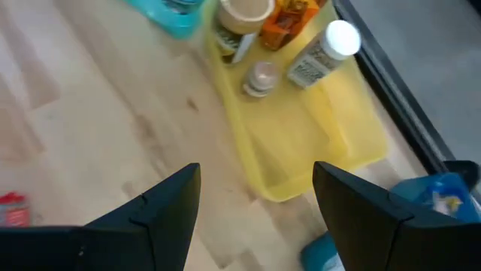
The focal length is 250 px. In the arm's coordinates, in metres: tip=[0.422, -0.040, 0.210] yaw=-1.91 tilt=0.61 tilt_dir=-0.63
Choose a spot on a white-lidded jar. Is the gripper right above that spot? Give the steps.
White-lidded jar: at (334, 44)
Going straight down, the gripper lands at: (214, 185)
Offset right in the image ≈ 0.123 m
Offset up in the image ≈ 0.155 m
Image right, in the arm's axes = (cos(yaw), sin(yaw)) = (cos(-1.91), sin(-1.91)) = (-0.333, -0.943)
Image up, in the arm's axes = (-sin(yaw), cos(yaw)) = (0.943, -0.333)
Move = offset right × image right + offset up × image up = 0.123 × (-0.333, -0.943) + 0.155 × (0.943, -0.333) = (0.105, -0.168) m
Target = tip + move = (0.422, -0.040) + (0.105, -0.168) = (0.527, -0.208) m
Length of the move = √(0.105² + (-0.168)²) = 0.198 m
Lined up (within 0.02 m)? 0.198 ≥ 0.02, so no
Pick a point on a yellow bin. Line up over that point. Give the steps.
Yellow bin: at (299, 127)
Going straight down, the gripper lands at: (214, 185)
Offset right in the image ≈ 0.126 m
Offset up in the image ≈ 0.085 m
Image right, in the arm's axes = (cos(yaw), sin(yaw)) = (cos(-1.91), sin(-1.91)) = (-0.333, -0.943)
Image up, in the arm's axes = (-sin(yaw), cos(yaw)) = (0.943, -0.333)
Move = offset right × image right + offset up × image up = 0.126 × (-0.333, -0.943) + 0.085 × (0.943, -0.333) = (0.038, -0.147) m
Target = tip + move = (0.422, -0.040) + (0.038, -0.147) = (0.460, -0.187) m
Length of the move = √(0.038² + (-0.147)²) = 0.152 m
Lined up before moving (within 0.02 m)? 0.152 ≥ 0.02, so no
